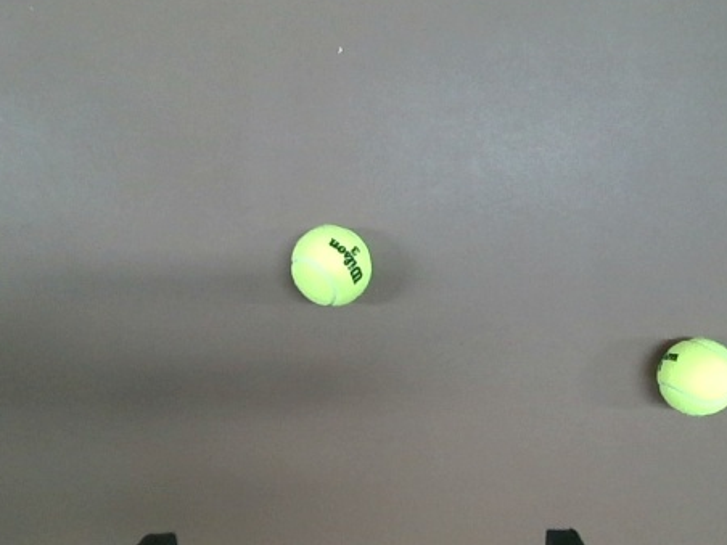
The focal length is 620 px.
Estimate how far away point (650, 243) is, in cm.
56.1
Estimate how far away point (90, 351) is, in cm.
58.0
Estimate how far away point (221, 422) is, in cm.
59.4
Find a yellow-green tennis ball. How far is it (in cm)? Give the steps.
Location: (330, 264)
Edge pixels: (291, 265), (370, 265)
Size in pixels = 370 - 291 = 79 px
Physical size ~ 6.5 cm
Distance = focal length * physical size / size in pixels = 620 * 6.5 / 79 = 51.0 cm
